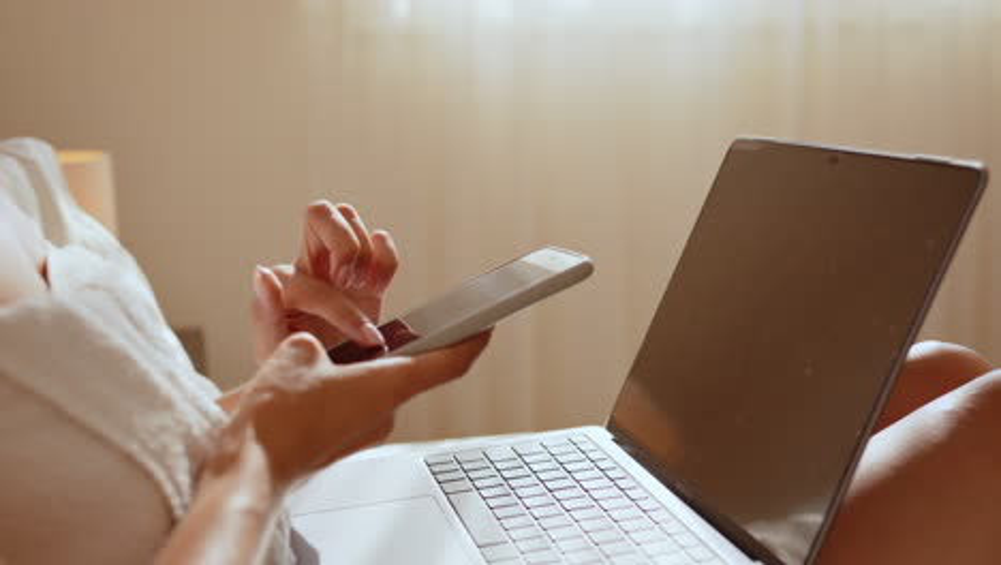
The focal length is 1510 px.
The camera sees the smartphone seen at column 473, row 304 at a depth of 0.769m.
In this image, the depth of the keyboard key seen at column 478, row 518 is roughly 0.825m.
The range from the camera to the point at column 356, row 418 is 0.694m.
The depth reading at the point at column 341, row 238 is 0.879m.
